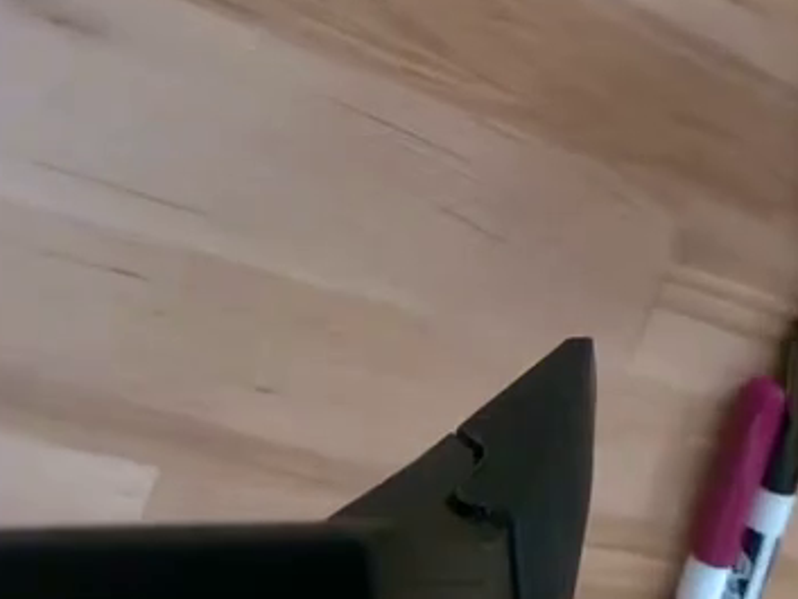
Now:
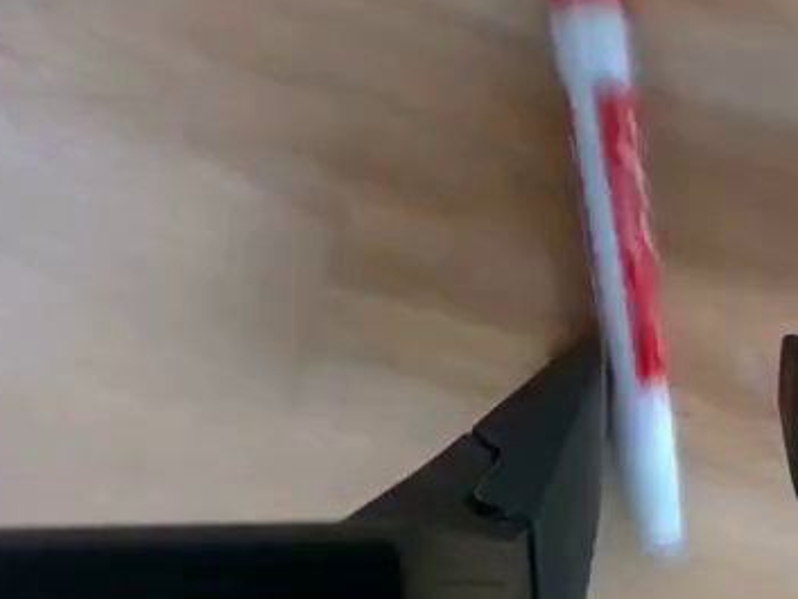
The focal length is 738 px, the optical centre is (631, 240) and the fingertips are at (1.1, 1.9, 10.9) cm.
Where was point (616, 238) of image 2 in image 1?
out of view
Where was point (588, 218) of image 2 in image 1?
out of view
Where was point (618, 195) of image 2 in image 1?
out of view
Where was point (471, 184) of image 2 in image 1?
[770, 197]
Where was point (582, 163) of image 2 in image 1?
out of view
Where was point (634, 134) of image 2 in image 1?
out of view
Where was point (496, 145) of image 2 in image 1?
[789, 172]
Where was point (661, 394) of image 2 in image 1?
out of view
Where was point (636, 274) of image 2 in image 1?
out of view
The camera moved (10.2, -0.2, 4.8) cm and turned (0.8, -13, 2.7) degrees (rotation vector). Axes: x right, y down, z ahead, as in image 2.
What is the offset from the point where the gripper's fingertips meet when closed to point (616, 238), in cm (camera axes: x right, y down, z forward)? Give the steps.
In image 1: out of view, so can't triangulate
Depth ~ 11.9 cm
Right of the camera = (x - centre x) * depth / focal length = (616 - 631) * 11.9 / 738 = -0.2 cm
Down from the camera = (y - centre y) * depth / focal length = (238 - 240) * 11.9 / 738 = 0.0 cm
From the fingertips = (right, down, depth) - fingertips = (-0.2, 0.0, 11.9) - (1.1, 1.9, 10.9) = (-1.3, -1.9, 1.0) cm
Between the fingers? no
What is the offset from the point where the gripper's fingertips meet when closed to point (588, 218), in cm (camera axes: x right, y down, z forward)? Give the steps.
In image 1: out of view, so can't triangulate
Depth ~ 12.2 cm
Right of the camera = (x - centre x) * depth / focal length = (588 - 631) * 12.2 / 738 = -0.7 cm
Down from the camera = (y - centre y) * depth / focal length = (218 - 240) * 12.2 / 738 = -0.4 cm
From the fingertips = (right, down, depth) - fingertips = (-0.7, -0.4, 12.2) - (1.1, 1.9, 10.9) = (-1.8, -2.3, 1.3) cm
Between the fingers? no
